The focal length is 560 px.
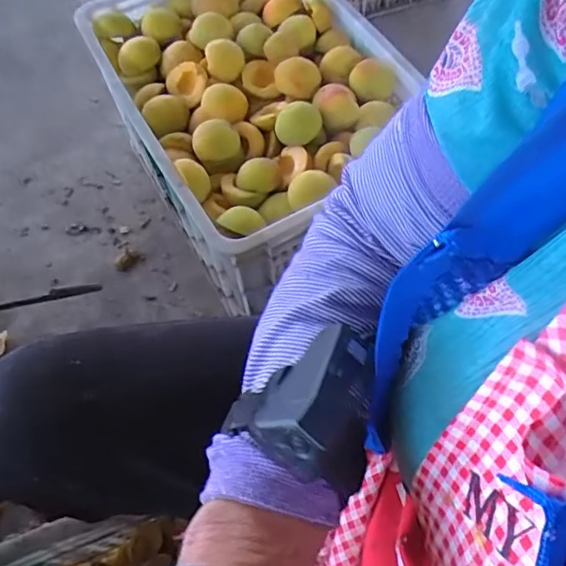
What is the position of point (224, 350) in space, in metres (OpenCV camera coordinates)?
(-0.040, 0.046, 0.383)

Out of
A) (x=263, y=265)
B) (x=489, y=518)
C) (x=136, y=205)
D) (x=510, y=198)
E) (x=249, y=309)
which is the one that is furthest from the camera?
(x=136, y=205)

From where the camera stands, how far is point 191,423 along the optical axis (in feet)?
1.136

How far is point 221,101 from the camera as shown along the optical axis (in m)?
0.759

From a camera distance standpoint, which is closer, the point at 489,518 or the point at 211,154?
the point at 489,518

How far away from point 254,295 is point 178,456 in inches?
16.22

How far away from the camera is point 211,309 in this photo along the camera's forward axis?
2.976 ft

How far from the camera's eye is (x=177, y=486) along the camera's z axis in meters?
0.357

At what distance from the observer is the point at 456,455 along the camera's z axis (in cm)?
24.1

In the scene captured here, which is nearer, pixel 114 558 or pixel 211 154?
pixel 114 558

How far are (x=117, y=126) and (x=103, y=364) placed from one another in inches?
33.96

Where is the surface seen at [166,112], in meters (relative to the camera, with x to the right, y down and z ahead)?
(-0.161, -0.236, 0.774)

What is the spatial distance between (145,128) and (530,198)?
641 mm

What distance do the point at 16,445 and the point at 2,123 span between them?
1.056 m

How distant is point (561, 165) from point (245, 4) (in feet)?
2.756

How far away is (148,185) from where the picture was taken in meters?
1.026

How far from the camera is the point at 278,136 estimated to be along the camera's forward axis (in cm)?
74.7

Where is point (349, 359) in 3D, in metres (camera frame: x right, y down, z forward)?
(0.029, 0.034, 0.246)

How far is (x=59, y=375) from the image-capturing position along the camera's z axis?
1.132ft

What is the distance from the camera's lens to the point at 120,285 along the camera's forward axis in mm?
940

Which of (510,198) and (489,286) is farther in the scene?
(489,286)

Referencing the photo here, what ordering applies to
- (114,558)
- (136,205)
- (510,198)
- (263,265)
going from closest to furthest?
(510,198)
(114,558)
(263,265)
(136,205)

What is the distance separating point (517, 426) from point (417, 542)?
0.133m
